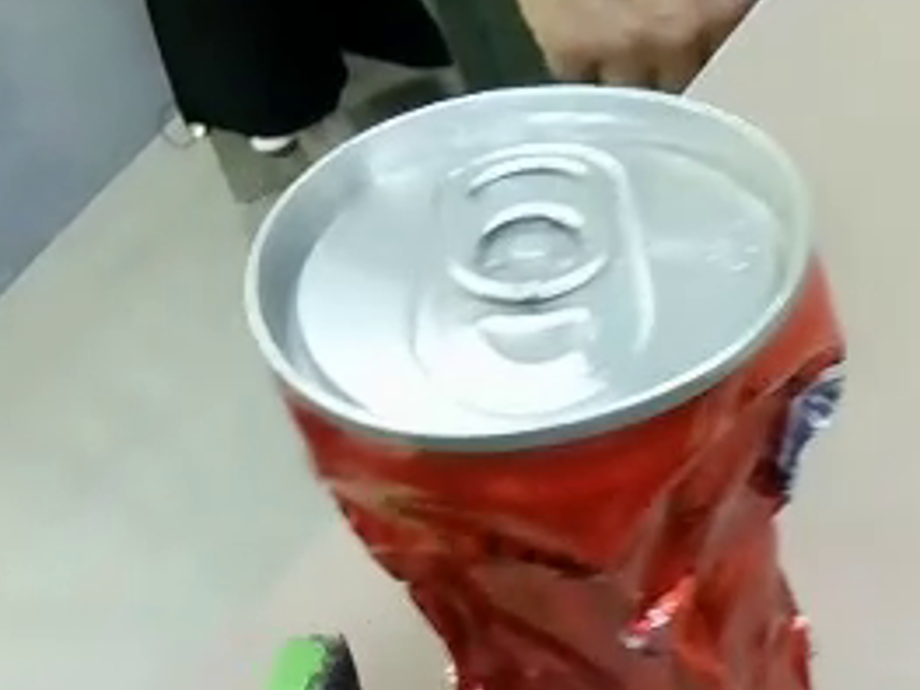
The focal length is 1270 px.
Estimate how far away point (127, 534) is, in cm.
124.4
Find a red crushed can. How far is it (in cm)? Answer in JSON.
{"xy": [540, 309], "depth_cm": 10.6}
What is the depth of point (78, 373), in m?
1.381
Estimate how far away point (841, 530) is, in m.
0.216
